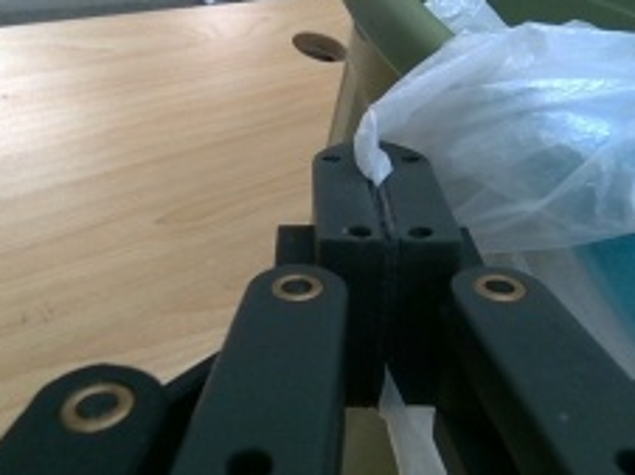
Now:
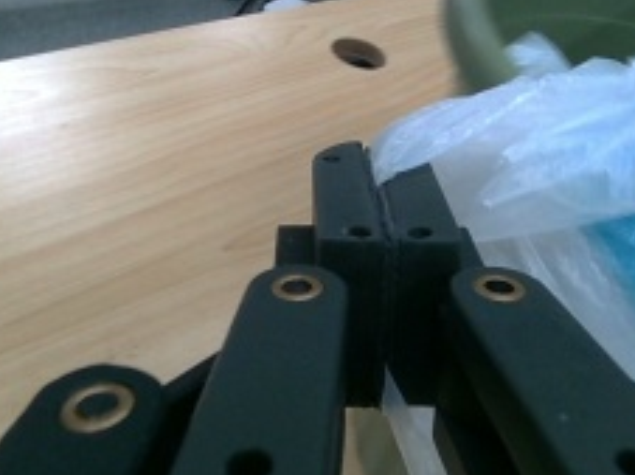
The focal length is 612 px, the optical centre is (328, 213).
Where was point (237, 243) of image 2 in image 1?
[171, 216]
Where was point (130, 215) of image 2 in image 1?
[64, 183]
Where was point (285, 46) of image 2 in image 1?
[245, 36]
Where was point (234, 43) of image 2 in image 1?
[193, 30]
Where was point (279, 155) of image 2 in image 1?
[227, 136]
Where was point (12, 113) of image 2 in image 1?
out of view
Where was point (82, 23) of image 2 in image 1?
hidden
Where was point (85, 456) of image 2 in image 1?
on the gripper
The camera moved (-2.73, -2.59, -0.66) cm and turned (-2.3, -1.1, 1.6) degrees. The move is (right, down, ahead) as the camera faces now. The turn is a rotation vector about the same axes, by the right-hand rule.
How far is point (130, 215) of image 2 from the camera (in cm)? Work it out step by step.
Same point in image 1: (64, 183)
Lens distortion: small
With the camera's turn undone = (64, 183) rotated by (2.3, 1.1, -1.6) degrees = (76, 166)
Shift in x = 76 - 130 = -54 px
Pixels from centre = 76 - 328 = -252 px
Depth = (focal length * move right - pixels from centre * move ahead) / shift = (612 * (-2.73) - (-252) * (-0.66)) / (-54) = (-1670.76 - 166.32) / (-54) = -1837.08 / (-54) = 34.0 cm
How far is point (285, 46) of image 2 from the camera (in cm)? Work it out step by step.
Same point in image 1: (245, 36)
Lens distortion: small
With the camera's turn undone = (245, 36) rotated by (2.3, 1.1, -1.6) degrees = (251, 12)
Shift in x = 251 - 285 = -34 px
Pixels from centre = 251 - 328 = -77 px
Depth = (focal length * move right - pixels from centre * move ahead) / shift = (612 * (-2.73) - (-77) * (-0.66)) / (-34) = (-1670.76 - 50.82) / (-34) = -1721.58 / (-34) = 50.6 cm
